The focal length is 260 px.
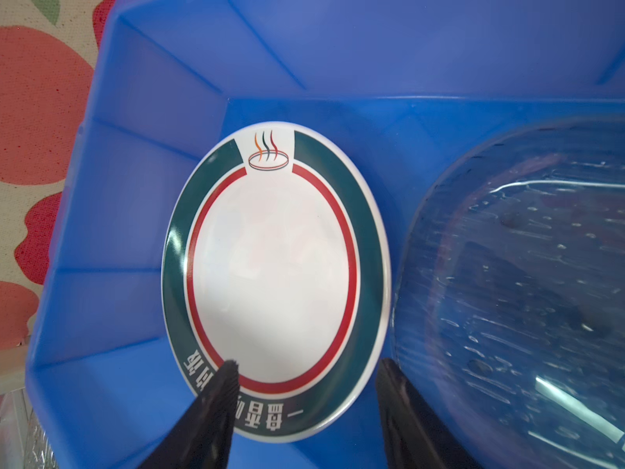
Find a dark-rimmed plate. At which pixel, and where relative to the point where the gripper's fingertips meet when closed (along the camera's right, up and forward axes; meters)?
(272, 280), offset (-0.024, 0.018, 0.083)

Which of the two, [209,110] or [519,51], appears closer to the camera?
[519,51]

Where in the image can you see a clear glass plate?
(536, 284)

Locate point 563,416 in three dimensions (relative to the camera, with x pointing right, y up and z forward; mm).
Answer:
(97, -66, 107)

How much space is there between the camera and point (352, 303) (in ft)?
0.465

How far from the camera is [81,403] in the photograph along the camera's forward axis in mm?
159

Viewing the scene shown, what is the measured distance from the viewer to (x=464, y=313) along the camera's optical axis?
123 millimetres

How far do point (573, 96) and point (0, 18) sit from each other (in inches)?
19.94

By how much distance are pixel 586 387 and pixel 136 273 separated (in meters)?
0.268

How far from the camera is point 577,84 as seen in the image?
0.108 metres

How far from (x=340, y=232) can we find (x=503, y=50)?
10.3 centimetres

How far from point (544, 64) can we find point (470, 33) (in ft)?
0.108

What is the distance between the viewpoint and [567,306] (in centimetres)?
10.9

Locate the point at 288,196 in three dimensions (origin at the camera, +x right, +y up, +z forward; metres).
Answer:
(-0.016, 0.024, 0.175)

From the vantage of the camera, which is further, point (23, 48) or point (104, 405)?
point (23, 48)

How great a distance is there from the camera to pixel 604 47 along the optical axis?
90mm

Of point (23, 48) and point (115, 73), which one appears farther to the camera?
point (23, 48)

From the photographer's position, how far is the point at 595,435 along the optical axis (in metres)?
0.102

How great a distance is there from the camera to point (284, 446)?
167 mm
